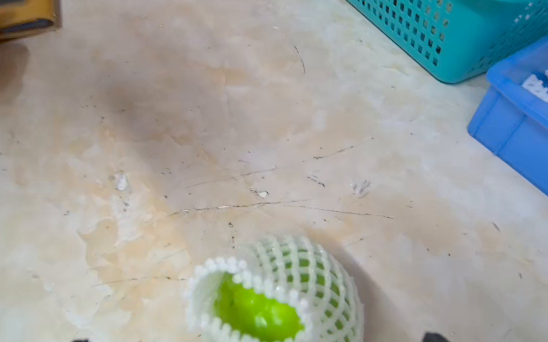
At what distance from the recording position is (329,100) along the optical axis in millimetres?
332

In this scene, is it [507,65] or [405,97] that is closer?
[507,65]

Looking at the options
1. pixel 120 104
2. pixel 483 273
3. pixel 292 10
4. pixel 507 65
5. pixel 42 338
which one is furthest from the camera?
pixel 292 10

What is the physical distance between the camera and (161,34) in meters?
0.397

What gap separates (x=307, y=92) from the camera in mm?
338

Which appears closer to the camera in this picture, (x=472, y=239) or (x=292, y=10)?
(x=472, y=239)

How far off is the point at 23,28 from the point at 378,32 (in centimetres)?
42.5

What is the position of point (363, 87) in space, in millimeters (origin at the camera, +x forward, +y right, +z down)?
(342, 88, -78)

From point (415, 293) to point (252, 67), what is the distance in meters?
0.251

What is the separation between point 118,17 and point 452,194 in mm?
422

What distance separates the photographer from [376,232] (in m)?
0.252

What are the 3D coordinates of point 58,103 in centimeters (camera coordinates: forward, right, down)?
(32.6, -22.2, -6.5)

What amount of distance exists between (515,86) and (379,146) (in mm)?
100

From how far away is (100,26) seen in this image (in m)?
0.407

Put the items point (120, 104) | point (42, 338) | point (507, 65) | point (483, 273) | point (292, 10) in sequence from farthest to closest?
point (292, 10)
point (120, 104)
point (507, 65)
point (483, 273)
point (42, 338)

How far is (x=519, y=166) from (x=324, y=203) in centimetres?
15.5

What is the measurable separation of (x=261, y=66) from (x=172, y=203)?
0.176m

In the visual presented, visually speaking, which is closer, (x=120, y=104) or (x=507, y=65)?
(x=507, y=65)

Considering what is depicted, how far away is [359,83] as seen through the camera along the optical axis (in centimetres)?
34.6

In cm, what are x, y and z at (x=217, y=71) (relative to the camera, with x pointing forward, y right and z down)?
(35.6, -6.2, -10.0)

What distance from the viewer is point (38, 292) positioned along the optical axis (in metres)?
0.220

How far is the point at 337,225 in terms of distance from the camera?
0.837 ft

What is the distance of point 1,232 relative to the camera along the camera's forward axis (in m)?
0.245
